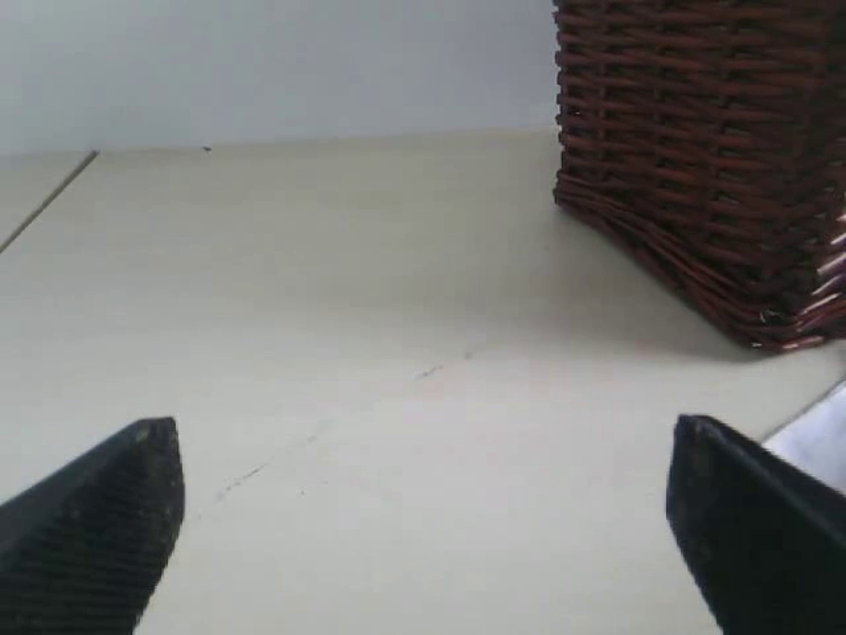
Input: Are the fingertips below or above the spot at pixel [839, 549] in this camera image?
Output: Above
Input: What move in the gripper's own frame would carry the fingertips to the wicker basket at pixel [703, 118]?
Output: Right by 16.6 centimetres, up by 3.0 centimetres, forward by 29.7 centimetres
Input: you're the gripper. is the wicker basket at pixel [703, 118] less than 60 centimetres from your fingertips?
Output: Yes
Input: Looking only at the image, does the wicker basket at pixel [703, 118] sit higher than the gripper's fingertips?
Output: Yes
